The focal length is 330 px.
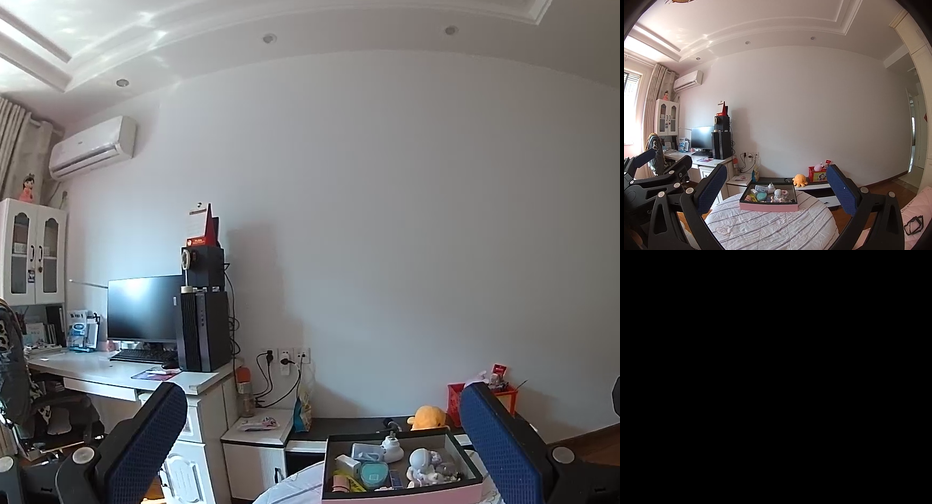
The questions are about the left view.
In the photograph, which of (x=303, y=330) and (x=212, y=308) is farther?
(x=303, y=330)

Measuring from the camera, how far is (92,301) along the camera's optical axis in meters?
1.919

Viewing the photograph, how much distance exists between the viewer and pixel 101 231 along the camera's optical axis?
6.465ft

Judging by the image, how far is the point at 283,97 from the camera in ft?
6.168

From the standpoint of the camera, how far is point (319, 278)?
5.581 feet

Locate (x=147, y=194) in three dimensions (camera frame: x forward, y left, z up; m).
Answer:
(1.941, 1.054, 0.397)

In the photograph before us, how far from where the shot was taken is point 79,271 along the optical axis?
6.464 ft

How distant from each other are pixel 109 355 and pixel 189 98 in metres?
1.742

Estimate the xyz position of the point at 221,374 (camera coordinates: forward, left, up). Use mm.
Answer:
(1402, 412, -554)

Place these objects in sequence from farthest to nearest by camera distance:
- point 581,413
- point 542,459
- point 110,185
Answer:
1. point 110,185
2. point 581,413
3. point 542,459

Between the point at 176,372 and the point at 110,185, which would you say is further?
the point at 110,185

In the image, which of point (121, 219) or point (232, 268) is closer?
point (232, 268)

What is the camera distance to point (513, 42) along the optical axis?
148.5cm

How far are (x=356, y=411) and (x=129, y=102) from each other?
8.728 feet

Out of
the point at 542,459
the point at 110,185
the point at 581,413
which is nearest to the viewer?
the point at 542,459

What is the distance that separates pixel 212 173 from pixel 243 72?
74.5 cm

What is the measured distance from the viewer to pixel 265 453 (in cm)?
123.6

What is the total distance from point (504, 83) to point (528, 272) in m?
1.254

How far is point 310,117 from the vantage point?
6.025ft

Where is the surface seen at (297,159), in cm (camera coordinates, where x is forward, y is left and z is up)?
(181.0, 6.9, 52.0)

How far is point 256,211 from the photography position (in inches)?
70.96

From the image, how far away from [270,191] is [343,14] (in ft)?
3.709

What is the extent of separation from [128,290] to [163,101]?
134.4cm
